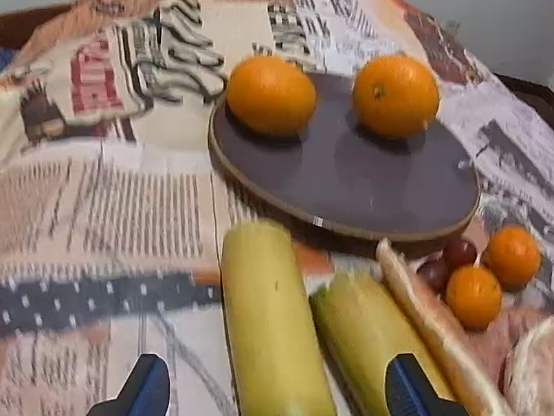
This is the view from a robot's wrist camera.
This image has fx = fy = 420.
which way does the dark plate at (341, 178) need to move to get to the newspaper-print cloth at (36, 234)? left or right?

left

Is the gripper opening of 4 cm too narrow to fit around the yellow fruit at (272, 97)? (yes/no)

Yes.

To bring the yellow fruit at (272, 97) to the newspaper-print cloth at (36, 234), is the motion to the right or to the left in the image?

left

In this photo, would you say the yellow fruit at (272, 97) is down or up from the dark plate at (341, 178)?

up

